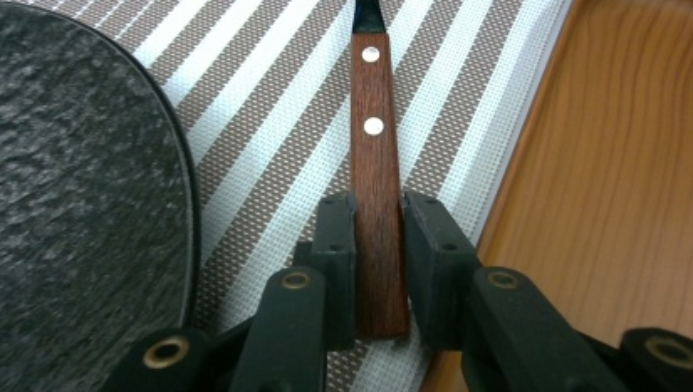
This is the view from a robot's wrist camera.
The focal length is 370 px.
Answer this for the image: the spot at pixel (455,61) closer to the camera than the spot at pixel (673,201)? True or false?
Answer: false
What's the camera's distance to the spot at pixel (353,181)? Use a full sentence.
Answer: In camera coordinates, the spot at pixel (353,181) has a depth of 0.099 m.
The spot at pixel (618,96) is less than 0.31 m from camera, true? True or false?
Answer: true
dist the spot at pixel (675,191) to the spot at pixel (328,103)? Use a full sentence.
Answer: The straight-line distance between the spot at pixel (675,191) and the spot at pixel (328,103) is 0.120 m.
